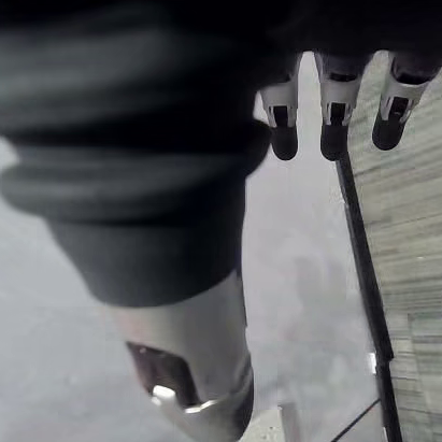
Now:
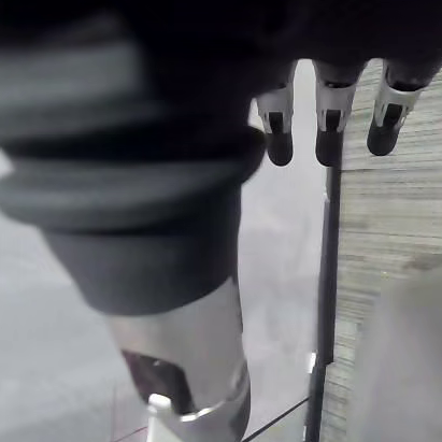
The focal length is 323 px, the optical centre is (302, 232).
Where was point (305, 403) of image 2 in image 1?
[378, 404]
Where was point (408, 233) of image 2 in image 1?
[432, 214]
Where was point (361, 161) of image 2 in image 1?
[371, 161]
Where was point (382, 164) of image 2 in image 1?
[390, 157]
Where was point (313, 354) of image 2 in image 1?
[372, 354]
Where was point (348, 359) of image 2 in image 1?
[408, 351]
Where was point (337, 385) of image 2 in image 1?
[404, 379]
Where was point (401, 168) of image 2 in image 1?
[409, 155]
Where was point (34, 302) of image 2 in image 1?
[111, 346]
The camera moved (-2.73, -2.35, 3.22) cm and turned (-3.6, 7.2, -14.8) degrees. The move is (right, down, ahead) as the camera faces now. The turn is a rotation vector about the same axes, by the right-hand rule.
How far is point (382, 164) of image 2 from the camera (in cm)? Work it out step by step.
In image 1: (390, 157)
Lens distortion: small
Corrected for the turn = (390, 157) rotated by (3.6, -7.2, 14.8) degrees = (367, 158)
Disparity in x = 367 - 382 = -15 px
Pixels from centre = 367 - 302 = 65 px
Depth = (focal length * move right - pixels from centre * move ahead) / disparity = (323 * (-2.73) - 65 * 3.22) / (-15) = (-881.79 - 209.3) / (-15) = -1091.09 / (-15) = 72.7 cm
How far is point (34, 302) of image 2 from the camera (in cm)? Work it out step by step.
In image 1: (111, 346)
Lens distortion: small
Corrected for the turn = (111, 346) rotated by (3.6, -7.2, 14.8) degrees = (33, 272)
Disparity in y = 272 - 302 = -30 px
Pixels from centre = 272 - 232 = 40 px
Depth = (focal length * move down - pixels from centre * move ahead) / disparity = (323 * (-2.35) - 40 * 3.22) / (-30) = (-759.05 - 128.8) / (-30) = -887.85 / (-30) = 29.6 cm
